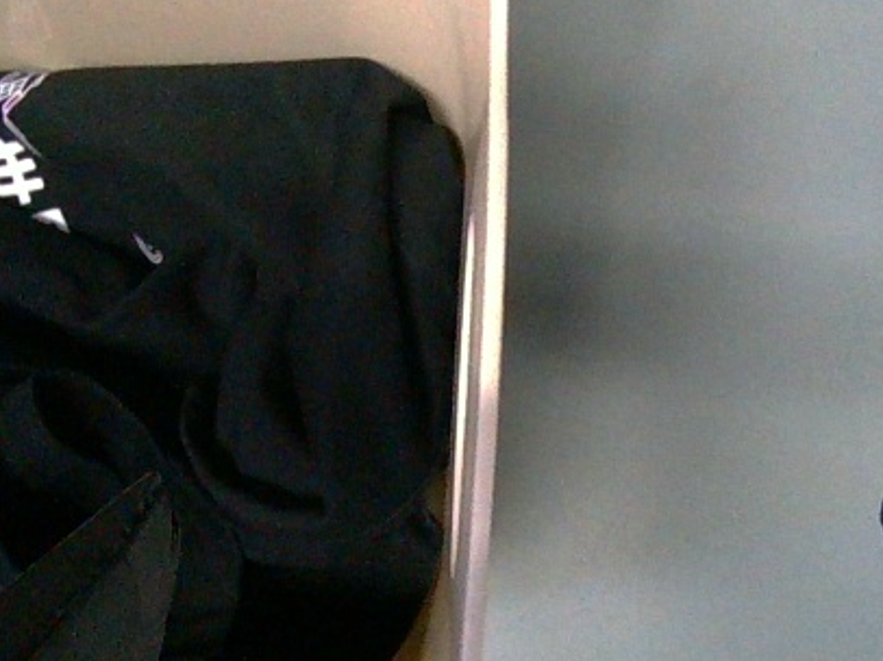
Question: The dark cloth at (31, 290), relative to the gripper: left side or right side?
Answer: Left.

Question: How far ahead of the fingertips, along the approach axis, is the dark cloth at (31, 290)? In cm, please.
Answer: 20.0 centimeters.

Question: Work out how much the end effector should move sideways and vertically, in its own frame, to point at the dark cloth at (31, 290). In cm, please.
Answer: Left: 15.8 centimeters / down: 8.8 centimeters.

